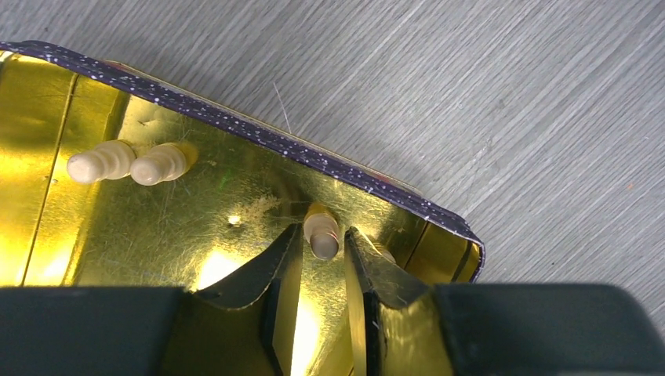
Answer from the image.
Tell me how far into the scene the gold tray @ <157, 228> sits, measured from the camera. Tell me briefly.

6.2 inches, roughly.

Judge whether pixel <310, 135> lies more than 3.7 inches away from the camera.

Yep

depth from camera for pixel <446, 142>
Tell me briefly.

Roughly 6.5 inches from the viewpoint.

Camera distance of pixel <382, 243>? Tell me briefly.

Roughly 6.8 inches from the viewpoint.

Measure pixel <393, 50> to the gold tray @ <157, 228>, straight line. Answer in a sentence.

The distance is about 5.4 inches.

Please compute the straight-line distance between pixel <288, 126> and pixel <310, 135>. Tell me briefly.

About 0.4 inches, straight-line.

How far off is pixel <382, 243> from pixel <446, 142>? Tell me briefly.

Approximately 2.3 inches.

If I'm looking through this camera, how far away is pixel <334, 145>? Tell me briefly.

6.3 inches from the camera.

